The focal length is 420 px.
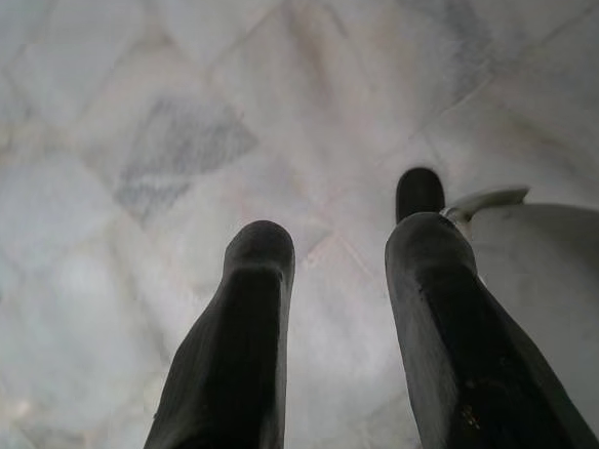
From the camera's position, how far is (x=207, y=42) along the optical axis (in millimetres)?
614

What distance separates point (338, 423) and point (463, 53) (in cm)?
58.3

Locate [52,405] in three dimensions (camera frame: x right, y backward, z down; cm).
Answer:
(-42.8, -73.6, 31.5)

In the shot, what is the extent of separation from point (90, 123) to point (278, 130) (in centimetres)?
29.8

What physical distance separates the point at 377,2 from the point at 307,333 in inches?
19.53

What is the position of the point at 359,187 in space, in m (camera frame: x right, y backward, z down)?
(0.087, -0.605, -0.054)

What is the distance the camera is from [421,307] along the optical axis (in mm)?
72

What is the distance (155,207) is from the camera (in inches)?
25.96

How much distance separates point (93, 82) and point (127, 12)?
11.6 cm

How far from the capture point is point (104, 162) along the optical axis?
0.662 metres

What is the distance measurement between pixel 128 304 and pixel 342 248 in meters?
0.361

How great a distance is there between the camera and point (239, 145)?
24.61 inches

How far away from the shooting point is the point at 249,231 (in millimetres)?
100

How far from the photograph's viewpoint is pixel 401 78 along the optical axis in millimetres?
582

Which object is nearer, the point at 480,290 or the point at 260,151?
the point at 480,290

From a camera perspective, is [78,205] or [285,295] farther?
[78,205]

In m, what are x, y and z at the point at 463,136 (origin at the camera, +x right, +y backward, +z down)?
(0.228, -0.576, -0.122)

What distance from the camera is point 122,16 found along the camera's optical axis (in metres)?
0.630

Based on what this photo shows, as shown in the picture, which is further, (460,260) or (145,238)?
(145,238)

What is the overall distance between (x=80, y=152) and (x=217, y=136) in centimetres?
22.7

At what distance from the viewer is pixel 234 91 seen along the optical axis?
616 mm
